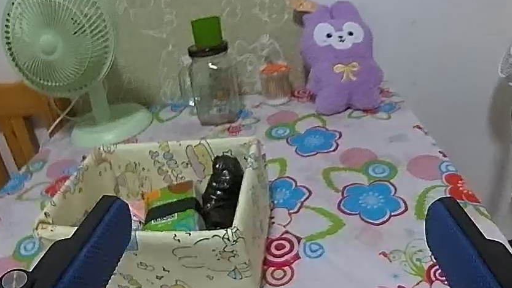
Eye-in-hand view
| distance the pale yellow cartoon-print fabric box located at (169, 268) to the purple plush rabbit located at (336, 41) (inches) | 19 |
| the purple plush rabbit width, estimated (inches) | 5 |
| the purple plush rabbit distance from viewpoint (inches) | 26 |
